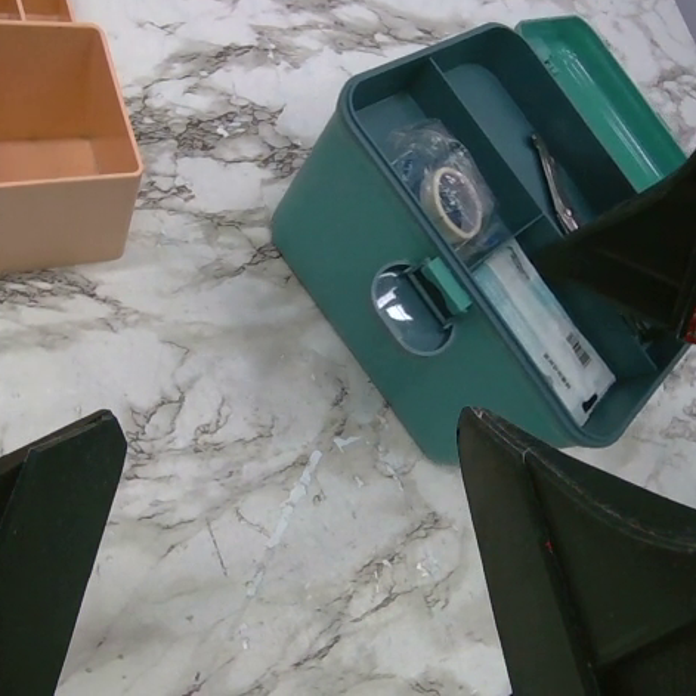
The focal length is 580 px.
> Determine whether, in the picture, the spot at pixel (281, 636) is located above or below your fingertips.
below
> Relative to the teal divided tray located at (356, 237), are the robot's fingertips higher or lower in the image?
lower
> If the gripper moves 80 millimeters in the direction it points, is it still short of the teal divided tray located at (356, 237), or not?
yes
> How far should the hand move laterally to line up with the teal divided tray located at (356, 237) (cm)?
right: 2.9 centimeters
